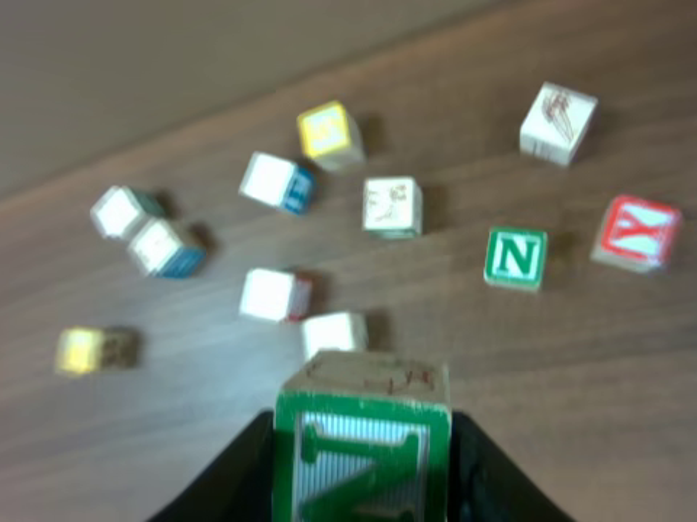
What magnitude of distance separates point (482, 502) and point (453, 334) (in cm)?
22.6

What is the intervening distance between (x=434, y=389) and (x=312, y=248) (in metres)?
0.249

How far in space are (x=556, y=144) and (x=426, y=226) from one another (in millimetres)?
91

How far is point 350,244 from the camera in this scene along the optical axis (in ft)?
1.052

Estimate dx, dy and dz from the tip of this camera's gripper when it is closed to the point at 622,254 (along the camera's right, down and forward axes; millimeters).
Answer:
(138, -38, 142)

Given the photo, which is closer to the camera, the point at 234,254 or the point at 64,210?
the point at 234,254

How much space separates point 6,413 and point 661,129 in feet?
1.763

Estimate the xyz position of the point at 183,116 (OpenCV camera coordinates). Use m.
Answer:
(-0.133, -0.117, 0.383)

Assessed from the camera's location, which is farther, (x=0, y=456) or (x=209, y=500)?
(x=0, y=456)

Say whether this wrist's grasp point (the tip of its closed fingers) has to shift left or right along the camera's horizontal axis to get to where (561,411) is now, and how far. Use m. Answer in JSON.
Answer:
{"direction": "right", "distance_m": 0.117}

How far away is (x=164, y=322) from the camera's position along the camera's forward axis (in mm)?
366

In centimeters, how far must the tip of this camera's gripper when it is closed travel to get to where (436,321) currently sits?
20.5

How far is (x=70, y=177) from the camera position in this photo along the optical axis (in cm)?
42.7

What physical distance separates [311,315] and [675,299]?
0.712 ft

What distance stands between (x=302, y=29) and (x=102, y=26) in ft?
0.396

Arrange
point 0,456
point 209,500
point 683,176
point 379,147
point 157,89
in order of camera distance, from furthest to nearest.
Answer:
point 0,456, point 157,89, point 379,147, point 683,176, point 209,500

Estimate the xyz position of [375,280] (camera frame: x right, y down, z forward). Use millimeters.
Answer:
(18, 13, 311)

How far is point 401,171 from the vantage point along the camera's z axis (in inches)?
12.44

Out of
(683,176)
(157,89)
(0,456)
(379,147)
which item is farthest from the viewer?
(0,456)

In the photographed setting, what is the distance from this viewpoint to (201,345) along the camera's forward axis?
1.151ft

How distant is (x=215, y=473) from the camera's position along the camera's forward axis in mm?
67

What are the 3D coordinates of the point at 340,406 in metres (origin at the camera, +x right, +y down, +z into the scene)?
(-0.001, 0.025, 0.080)

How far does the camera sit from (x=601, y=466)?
249mm

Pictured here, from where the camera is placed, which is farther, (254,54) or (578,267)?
(254,54)

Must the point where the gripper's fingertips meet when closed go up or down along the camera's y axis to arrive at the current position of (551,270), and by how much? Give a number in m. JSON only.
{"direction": "up", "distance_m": 0.029}

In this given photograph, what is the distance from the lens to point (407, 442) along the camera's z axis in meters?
0.078

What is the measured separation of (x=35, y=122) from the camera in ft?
1.190
